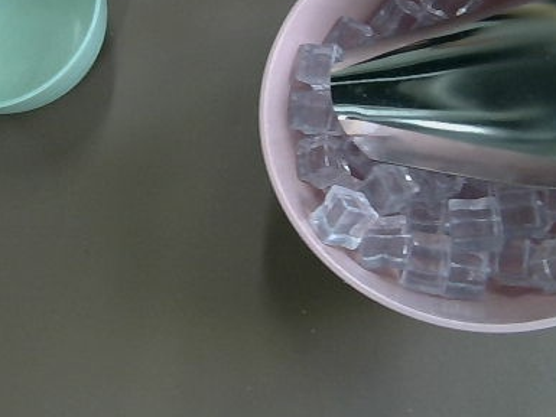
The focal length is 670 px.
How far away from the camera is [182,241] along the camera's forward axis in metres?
0.410

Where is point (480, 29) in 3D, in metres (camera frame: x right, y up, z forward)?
(0.093, 0.083, 0.306)

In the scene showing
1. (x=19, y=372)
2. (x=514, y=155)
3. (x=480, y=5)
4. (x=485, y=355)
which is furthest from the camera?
(x=19, y=372)

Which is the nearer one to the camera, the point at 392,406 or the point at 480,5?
the point at 480,5

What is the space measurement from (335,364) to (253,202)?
10.6 cm

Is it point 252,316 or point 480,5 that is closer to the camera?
point 480,5

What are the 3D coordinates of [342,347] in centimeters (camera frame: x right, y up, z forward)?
(3.7, -7.9, 38.8)

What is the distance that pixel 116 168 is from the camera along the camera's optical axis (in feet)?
1.389

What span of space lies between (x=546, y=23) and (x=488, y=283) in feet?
0.416

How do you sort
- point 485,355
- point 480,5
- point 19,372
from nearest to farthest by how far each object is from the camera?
point 480,5, point 485,355, point 19,372

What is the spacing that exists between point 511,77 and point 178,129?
211 millimetres

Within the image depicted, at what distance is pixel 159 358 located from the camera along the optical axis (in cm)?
40.0

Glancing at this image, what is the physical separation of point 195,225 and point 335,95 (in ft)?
0.438

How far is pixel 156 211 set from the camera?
1.362 feet

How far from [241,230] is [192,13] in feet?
0.491

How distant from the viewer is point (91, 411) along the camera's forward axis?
1.310ft

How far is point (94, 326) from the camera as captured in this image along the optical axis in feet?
1.337

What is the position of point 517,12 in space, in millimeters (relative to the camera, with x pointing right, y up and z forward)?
(109, 89, 302)

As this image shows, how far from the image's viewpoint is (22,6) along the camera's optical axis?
443mm

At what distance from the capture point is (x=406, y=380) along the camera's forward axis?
381mm

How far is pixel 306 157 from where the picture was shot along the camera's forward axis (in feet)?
1.140

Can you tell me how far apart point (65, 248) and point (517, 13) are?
0.957 ft
